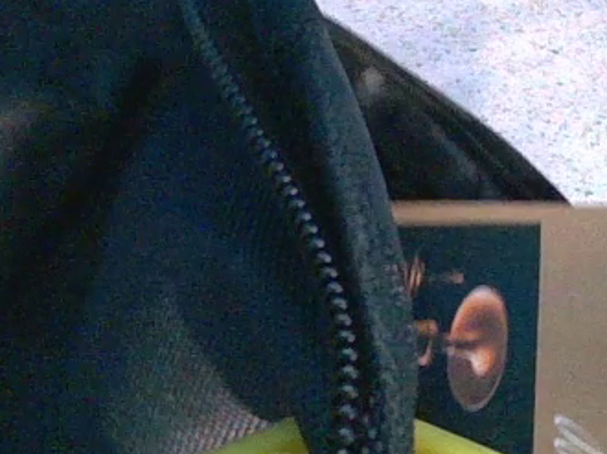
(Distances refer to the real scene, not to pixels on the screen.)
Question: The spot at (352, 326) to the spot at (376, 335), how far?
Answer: 0.003 m

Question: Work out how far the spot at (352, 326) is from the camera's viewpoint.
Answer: 0.071 m

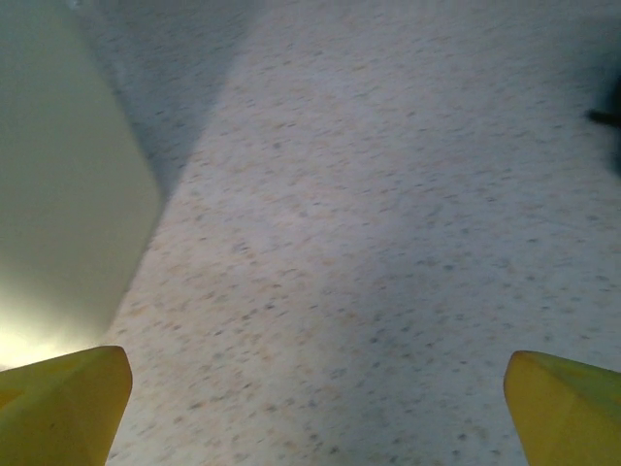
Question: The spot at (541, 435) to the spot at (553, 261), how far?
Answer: 0.143 m

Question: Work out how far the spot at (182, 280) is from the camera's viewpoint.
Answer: 0.197 m

